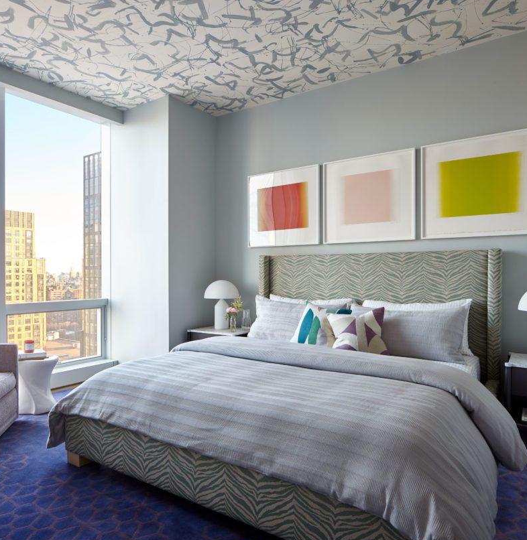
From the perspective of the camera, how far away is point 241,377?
225cm

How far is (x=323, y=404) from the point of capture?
1851 millimetres

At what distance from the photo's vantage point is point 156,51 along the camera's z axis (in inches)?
131

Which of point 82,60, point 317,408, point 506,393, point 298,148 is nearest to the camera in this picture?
point 317,408

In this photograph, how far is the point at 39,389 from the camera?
3438mm

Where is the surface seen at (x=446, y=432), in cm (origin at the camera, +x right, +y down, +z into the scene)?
(71, 63, 172)

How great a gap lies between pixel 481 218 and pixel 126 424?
2850 mm

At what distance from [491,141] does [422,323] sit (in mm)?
1496

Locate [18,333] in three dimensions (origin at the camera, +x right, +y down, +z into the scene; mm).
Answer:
(-2225, 573, 3916)

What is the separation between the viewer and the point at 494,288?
3.18 metres

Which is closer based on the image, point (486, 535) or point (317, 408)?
point (486, 535)

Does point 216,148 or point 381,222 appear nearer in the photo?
point 381,222

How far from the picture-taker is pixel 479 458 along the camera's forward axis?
1.78m

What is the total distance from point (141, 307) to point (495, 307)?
3.17 m

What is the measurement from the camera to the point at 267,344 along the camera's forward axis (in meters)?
2.79

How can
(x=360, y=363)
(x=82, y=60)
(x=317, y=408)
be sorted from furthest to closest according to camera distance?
(x=82, y=60) > (x=360, y=363) > (x=317, y=408)

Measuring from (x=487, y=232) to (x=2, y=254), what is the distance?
13.0 feet

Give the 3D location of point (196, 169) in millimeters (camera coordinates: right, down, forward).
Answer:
(-709, -1074, 4556)

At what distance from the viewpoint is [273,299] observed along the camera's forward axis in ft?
13.3

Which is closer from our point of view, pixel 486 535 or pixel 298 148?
pixel 486 535

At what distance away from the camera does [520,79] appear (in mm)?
3179

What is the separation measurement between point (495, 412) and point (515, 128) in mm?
2196

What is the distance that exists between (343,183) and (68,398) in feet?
9.24
